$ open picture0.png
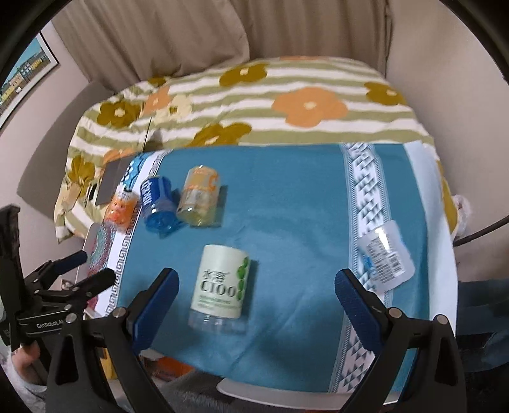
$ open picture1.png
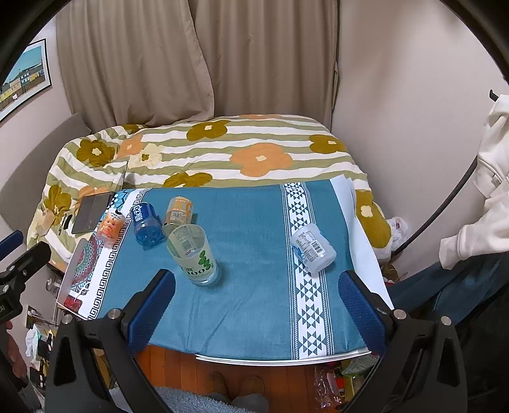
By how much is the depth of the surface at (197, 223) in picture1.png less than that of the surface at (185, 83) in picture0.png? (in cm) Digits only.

48.3

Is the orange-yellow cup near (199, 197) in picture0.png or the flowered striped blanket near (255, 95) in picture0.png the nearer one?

orange-yellow cup

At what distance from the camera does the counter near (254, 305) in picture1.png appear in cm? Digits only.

31.6

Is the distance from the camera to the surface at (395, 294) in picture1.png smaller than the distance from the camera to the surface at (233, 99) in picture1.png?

yes

